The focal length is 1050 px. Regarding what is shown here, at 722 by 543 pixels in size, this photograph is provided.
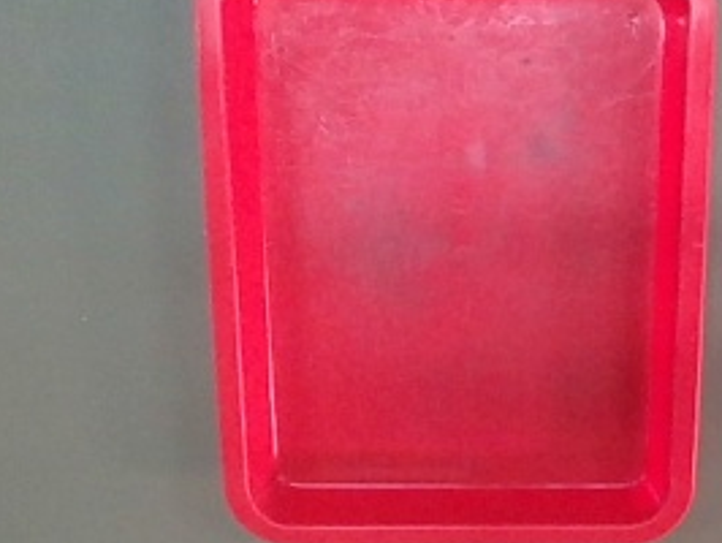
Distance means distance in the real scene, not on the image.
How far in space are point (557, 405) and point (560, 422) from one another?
0.033 ft

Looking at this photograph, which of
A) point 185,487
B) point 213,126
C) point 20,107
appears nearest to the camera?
point 213,126

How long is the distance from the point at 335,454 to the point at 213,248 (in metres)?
0.14

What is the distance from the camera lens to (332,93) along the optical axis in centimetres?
58.1

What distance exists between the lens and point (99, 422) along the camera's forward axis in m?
0.65

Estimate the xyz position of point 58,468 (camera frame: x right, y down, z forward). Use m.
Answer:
(-0.173, 0.115, 0.657)

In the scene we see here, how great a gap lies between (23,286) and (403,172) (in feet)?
0.74

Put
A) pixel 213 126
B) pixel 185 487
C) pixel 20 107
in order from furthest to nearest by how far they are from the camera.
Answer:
pixel 185 487
pixel 20 107
pixel 213 126

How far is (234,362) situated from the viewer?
59.4 cm

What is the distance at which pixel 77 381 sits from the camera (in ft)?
2.11

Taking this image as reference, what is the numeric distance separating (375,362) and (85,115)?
0.681 feet

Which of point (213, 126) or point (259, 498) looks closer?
point (213, 126)

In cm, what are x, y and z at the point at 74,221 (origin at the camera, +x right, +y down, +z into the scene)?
(-15.5, -2.8, 62.0)

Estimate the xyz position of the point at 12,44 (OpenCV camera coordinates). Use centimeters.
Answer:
(-18.2, -12.1, 60.2)

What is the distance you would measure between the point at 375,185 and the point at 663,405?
20.3 cm

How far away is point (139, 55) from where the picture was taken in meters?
0.59

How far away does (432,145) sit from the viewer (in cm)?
57.9

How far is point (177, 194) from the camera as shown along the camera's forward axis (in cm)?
60.7

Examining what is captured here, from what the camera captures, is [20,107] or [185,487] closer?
[20,107]

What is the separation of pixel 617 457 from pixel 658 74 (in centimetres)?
22.3

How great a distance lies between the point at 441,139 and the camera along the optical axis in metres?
0.58

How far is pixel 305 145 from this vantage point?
58.9 cm
